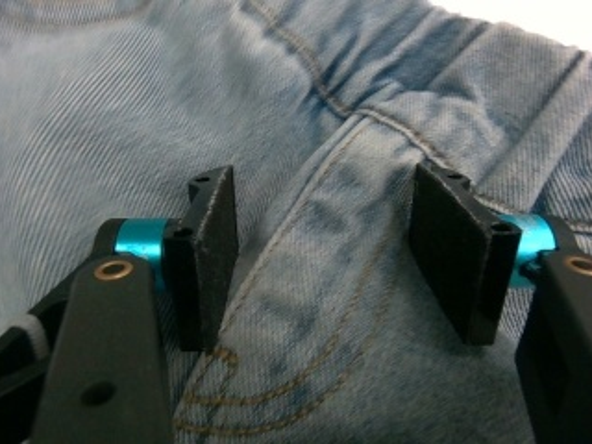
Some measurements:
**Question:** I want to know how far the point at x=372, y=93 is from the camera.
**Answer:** around 107 mm

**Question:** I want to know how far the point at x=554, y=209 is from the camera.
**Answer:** around 95 mm

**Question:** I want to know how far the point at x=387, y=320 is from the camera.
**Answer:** around 99 mm

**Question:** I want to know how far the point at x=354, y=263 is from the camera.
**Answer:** around 103 mm

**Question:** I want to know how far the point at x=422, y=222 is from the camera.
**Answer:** around 89 mm

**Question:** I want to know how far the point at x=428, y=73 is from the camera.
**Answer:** around 115 mm

